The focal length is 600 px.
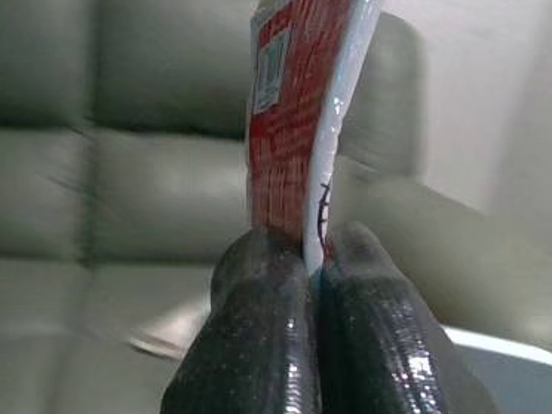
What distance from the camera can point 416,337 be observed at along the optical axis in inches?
2.61

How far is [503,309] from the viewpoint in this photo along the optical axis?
0.853 meters

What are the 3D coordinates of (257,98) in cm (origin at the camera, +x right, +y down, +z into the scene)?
(-0.4, -2.5, 13.6)

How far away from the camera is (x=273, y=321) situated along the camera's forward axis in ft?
0.218

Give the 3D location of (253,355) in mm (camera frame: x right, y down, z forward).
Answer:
(-2, 15, 62)

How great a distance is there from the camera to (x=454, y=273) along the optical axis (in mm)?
918

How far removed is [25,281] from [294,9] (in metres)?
0.922

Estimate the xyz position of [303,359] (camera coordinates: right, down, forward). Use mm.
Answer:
(3, 16, 63)

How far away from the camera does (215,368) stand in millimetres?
62

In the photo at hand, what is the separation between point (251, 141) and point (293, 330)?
0.076 metres

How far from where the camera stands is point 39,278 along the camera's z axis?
950 mm

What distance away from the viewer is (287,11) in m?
0.123

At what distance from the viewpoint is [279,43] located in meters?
0.123

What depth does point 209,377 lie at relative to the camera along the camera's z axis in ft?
0.201
